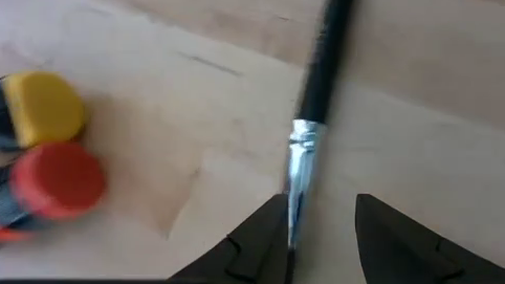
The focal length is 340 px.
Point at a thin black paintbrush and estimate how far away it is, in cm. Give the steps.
Pixel: (309, 123)
Opposite edges: (293, 126), (322, 132)
Size in pixels = sqrt((322 - 293)^2 + (132 - 126)^2) = 30 px
True size: about 1.2 cm
Distance = focal length * true size / size in pixels = 340 * 1.2 / 30 = 13.6 cm
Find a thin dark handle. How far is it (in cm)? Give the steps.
Pixel: (324, 66)
Opposite edges: (317, 37), (343, 43)
Size in pixels = sqrt((343 - 317)^2 + (43 - 37)^2) = 27 px
True size: about 1.0 cm
Distance = focal length * true size / size in pixels = 340 * 1.0 / 27 = 12.6 cm
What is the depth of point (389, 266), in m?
0.08
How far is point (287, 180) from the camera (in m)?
0.13
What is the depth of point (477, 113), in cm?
11.7
